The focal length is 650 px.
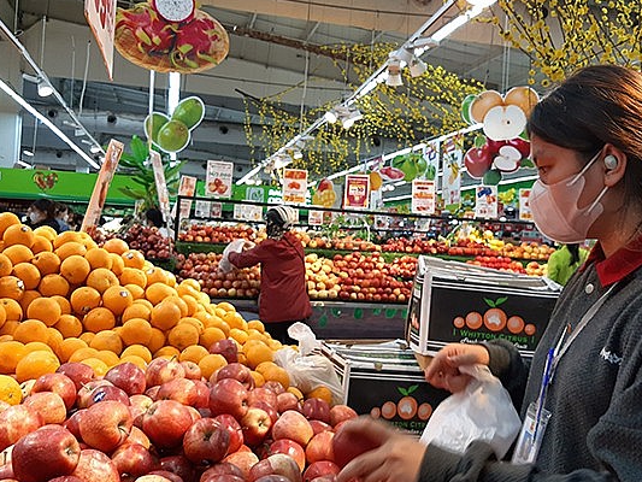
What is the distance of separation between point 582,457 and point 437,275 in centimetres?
154

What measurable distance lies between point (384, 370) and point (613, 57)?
4.04 m

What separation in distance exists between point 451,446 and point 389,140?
25597mm

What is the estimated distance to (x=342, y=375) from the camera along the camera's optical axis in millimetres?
2412

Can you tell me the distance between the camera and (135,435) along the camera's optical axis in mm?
1700

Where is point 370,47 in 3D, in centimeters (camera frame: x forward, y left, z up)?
(1300, -100, 392)

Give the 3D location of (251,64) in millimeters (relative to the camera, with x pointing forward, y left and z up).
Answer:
(17198, 1854, 4700)

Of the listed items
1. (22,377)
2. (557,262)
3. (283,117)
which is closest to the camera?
(22,377)

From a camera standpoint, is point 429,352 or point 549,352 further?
point 429,352

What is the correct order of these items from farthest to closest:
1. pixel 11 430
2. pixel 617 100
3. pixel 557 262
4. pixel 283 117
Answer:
pixel 283 117 → pixel 557 262 → pixel 11 430 → pixel 617 100

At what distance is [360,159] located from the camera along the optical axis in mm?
27520

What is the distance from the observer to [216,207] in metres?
9.99

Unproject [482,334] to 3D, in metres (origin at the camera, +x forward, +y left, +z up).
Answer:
(2.69, -0.68, -0.39)

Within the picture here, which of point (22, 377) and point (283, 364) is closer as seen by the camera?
point (22, 377)

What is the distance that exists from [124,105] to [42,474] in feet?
81.8

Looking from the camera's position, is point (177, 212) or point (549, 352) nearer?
point (549, 352)

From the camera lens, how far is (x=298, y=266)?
19.7 feet

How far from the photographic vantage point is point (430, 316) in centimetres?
263

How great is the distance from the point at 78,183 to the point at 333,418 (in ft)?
45.4

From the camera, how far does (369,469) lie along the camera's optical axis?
1.11 m

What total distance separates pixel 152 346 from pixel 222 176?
889 centimetres

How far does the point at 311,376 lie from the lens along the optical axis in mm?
2405

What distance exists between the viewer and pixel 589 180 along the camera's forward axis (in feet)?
4.11
